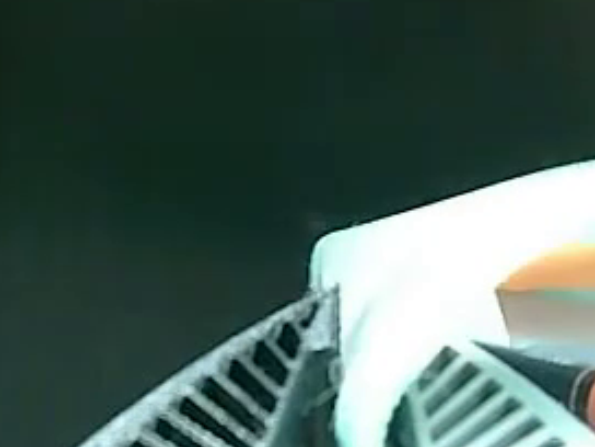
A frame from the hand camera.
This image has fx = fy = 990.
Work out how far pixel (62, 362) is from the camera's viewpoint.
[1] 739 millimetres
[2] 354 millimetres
2

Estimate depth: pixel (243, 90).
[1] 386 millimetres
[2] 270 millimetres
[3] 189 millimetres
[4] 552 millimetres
1

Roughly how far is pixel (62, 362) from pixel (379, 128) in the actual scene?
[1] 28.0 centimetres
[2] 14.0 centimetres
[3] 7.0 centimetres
2

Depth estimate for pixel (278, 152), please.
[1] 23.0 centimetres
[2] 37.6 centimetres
2

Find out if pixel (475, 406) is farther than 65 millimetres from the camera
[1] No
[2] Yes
2

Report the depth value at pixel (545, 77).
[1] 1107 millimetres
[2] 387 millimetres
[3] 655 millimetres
2

